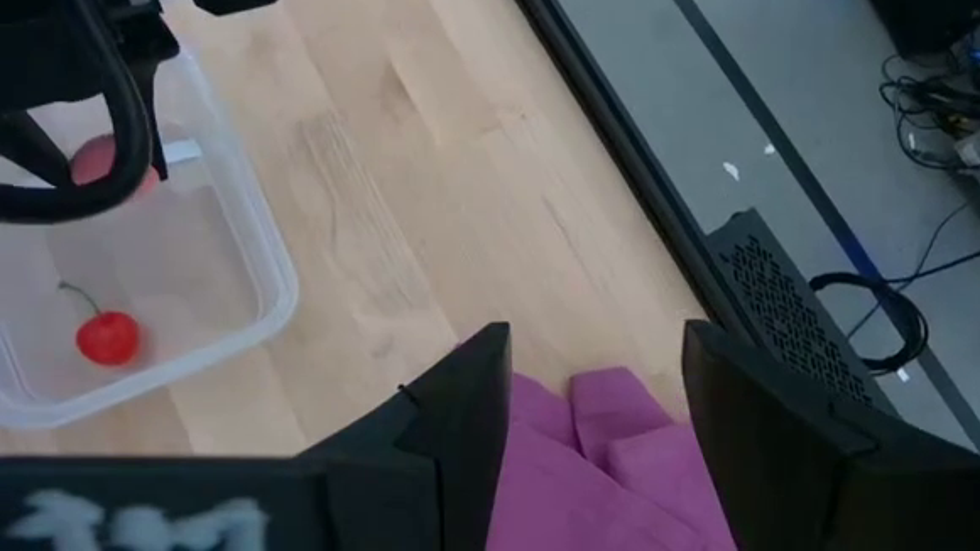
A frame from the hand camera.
Operator: Which half of a mirrored copy of this photo contains the small red cherry located at [107, 337], left or right?
Robot: right
Operator: Swiping the green stem located at [65, 286] toward the gripper: right or left, from the camera's view?
Robot: right
Operator: Would the centre of the photo get closer to the green stem located at [65, 286] if the green stem located at [65, 286] were nudged slightly leftward?
Robot: no
